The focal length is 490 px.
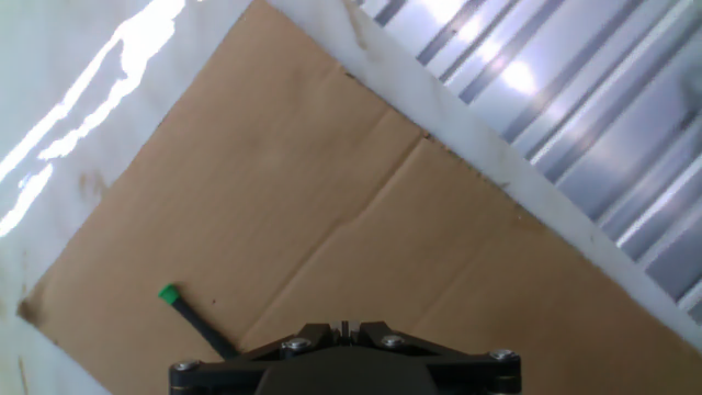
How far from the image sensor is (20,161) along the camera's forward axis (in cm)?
36.6

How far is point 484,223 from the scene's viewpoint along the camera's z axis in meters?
0.339

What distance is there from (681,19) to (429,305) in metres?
0.259

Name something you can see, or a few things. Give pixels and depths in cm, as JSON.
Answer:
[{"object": "stick", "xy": [193, 316], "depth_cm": 35.0}]

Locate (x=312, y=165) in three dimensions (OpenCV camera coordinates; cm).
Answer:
(-3.0, -2.0, 34.5)

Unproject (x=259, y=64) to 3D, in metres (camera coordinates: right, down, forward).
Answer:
(-0.066, -0.089, 0.345)

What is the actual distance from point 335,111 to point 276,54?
0.185 ft

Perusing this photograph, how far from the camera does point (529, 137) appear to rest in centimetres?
34.3

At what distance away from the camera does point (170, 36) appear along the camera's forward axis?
0.353 meters

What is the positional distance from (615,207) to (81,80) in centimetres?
38.8

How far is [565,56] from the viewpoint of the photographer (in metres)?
0.341

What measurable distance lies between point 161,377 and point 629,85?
38.6cm

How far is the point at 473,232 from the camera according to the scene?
340 millimetres

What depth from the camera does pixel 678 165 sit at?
0.338 m

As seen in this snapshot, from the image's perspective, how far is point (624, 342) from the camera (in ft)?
1.097
